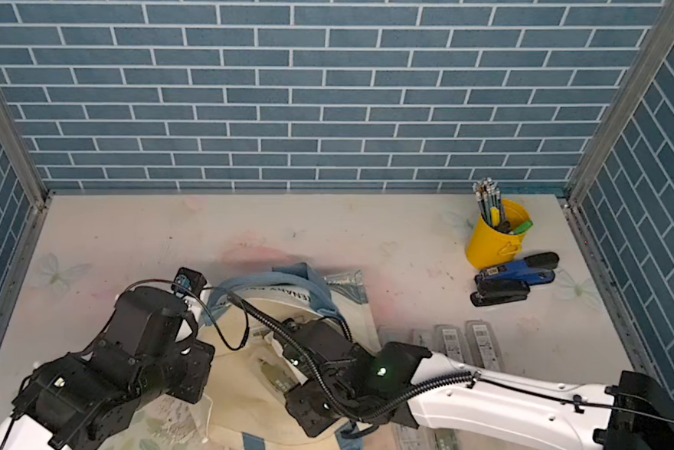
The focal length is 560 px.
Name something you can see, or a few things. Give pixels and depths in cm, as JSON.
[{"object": "blue stapler", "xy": [539, 267], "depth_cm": 107.2}, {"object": "yellow pen holder cup", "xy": [488, 247], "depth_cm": 104.6}, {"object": "black stapler", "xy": [489, 291], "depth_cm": 104.8}]
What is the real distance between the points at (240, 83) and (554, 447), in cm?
81.9
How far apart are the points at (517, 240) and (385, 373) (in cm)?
56.3
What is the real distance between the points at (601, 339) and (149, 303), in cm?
86.2
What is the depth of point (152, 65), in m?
1.044
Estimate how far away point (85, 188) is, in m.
1.293
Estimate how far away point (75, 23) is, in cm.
98.2
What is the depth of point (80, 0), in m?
0.950
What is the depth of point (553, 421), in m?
0.484
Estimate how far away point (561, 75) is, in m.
1.060
